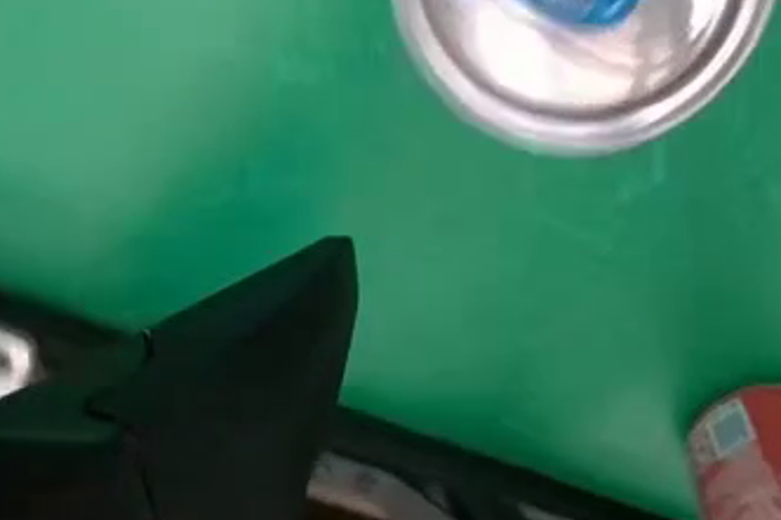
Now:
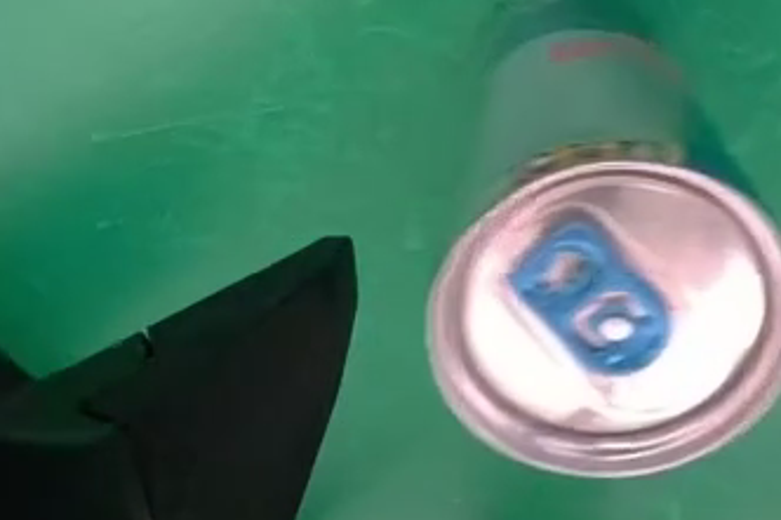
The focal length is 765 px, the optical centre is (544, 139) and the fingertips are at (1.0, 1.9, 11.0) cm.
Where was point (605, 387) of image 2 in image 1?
[612, 48]
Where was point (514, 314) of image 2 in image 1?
[503, 9]
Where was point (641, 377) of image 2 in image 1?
[637, 20]
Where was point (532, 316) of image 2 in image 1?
[515, 2]
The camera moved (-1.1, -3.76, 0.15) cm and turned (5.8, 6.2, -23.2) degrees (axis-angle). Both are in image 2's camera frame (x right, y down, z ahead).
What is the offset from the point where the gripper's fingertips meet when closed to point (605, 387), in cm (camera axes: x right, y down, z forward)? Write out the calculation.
Match in image 1: (612, 48)
Lens distortion: small
With the camera's turn undone = (612, 48) rotated by (-5.8, -6.2, 23.2) degrees = (546, 141)
Parallax in y = 141 − 387 = -246 px
Pixels from centre = 141 − 139 = 2 px
Depth = (focal length × move down − pixels from centre × move ahead) ÷ parallax = (765 × (-3.76) − 2 × 0.15) ÷ (-246) = (-2876.4 − 0.3) ÷ (-246) = -2876.7 ÷ (-246) = 11.7 cm
Right of the camera = (x − centre x) × depth ÷ focal length = (605 − 544) × 11.7 ÷ 765 = 0.9 cm
Down from the camera = (y − centre y) × depth ÷ focal length = (387 − 139) × 11.7 ÷ 765 = 3.8 cm
From the fingertips = (right, down, depth) − fingertips = (0.9, 3.8, 11.7) − (1.0, 1.9, 11.0) = (-0.1, 1.9, 0.7) cm
Between the fingers? no
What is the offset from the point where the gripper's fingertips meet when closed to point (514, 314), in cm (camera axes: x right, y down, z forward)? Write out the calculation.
Match in image 1: (503, 9)
Lens distortion: small
With the camera's turn undone = (503, 9) rotated by (-5.8, -6.2, 23.2) degrees = (462, 63)
Parallax in y = 63 − 314 = -251 px
Pixels from centre = 63 − 139 = -76 px
Depth = (focal length × move down − pixels from centre × move ahead) ÷ parallax = (765 × (-3.76) − (-76) × 0.15) ÷ (-251) = (-2876.4 − (-11.4)) ÷ (-251) = -2865 ÷ (-251) = 11.4 cm
Right of the camera = (x − centre x) × depth ÷ focal length = (514 − 544) × 11.4 ÷ 765 = -0.4 cm
Down from the camera = (y − centre y) × depth ÷ focal length = (314 − 139) × 11.4 ÷ 765 = 2.6 cm
From the fingertips = (right, down, depth) − fingertips = (-0.4, 2.6, 11.4) − (1.0, 1.9, 11.0) = (-1.4, 0.7, 0.4) cm
Between the fingers? yes
